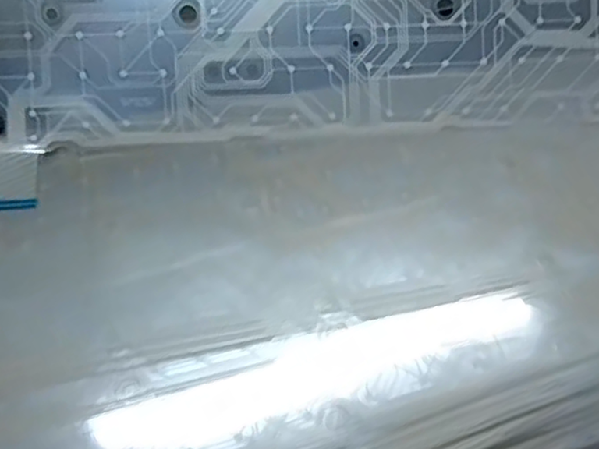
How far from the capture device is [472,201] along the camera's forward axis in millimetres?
288

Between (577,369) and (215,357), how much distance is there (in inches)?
6.02

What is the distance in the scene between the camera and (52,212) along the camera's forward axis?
29.9 cm

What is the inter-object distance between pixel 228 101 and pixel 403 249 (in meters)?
0.113

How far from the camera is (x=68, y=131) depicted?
31.0 centimetres

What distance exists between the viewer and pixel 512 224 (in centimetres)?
28.2

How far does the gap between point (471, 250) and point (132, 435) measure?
16.3cm

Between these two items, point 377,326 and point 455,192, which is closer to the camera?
point 377,326

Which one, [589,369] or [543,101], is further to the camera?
[543,101]

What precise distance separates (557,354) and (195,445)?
0.504 ft

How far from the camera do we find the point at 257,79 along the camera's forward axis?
1.008 ft

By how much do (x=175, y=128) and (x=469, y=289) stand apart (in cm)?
16.0

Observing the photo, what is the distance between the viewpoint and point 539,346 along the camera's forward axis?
25.5 cm

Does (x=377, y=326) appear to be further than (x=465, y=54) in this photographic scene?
No

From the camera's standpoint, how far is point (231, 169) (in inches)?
11.88

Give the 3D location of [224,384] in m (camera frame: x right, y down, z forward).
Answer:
(-0.030, 0.066, 0.256)

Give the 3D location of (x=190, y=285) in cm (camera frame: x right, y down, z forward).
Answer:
(-4.7, 2.7, 27.5)

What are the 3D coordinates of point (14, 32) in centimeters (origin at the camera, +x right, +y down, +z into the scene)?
(-13.5, -9.2, 30.9)

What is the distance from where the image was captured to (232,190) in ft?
0.972

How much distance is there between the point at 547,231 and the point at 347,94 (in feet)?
0.383

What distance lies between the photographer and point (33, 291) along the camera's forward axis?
27.9 centimetres
